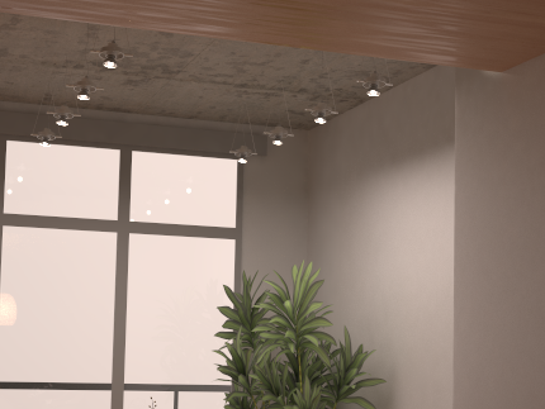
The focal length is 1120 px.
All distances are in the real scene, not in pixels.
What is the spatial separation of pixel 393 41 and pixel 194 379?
4.97 m

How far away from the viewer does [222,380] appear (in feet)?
28.1

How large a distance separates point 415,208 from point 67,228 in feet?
9.63

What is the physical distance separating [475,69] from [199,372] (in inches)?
184

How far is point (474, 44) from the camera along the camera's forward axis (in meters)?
4.98

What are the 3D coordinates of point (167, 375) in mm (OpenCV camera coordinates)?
(-865, 1415, 9179)

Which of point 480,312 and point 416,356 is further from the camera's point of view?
point 416,356

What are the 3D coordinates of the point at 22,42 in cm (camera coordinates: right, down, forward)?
(-162, -105, 731)

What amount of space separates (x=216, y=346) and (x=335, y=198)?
1.60 meters

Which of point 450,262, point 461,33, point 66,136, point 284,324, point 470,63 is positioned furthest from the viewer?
point 66,136

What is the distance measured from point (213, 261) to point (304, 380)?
1.93 m

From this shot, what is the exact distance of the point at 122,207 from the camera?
9222 millimetres

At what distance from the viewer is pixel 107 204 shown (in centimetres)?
919

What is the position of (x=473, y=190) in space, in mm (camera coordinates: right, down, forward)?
(1003, -67, 5601)

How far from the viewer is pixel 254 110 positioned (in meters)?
9.16

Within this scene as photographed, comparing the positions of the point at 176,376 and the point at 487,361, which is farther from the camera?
the point at 176,376

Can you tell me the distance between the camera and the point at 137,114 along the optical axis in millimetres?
9380

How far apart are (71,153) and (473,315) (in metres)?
4.59

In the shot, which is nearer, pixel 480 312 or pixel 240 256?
pixel 480 312

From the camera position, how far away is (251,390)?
336 inches

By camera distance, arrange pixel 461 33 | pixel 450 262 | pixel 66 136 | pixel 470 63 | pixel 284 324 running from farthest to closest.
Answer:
pixel 66 136 > pixel 284 324 > pixel 450 262 > pixel 470 63 > pixel 461 33

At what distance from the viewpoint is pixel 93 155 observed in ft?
30.2

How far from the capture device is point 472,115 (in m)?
5.67
